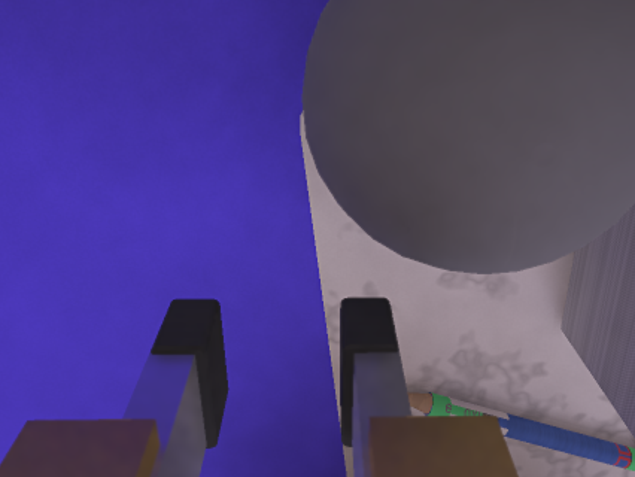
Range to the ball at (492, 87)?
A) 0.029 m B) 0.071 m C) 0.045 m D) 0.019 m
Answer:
B) 0.071 m
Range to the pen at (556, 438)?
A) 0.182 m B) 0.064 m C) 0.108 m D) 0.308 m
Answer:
A) 0.182 m
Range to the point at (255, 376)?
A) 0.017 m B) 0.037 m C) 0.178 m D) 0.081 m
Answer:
C) 0.178 m
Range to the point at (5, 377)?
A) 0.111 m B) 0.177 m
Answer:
B) 0.177 m
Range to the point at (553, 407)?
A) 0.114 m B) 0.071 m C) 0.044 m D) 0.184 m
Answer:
D) 0.184 m
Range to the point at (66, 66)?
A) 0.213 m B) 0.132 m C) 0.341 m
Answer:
B) 0.132 m
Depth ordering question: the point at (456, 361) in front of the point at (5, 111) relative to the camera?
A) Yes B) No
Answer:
B) No
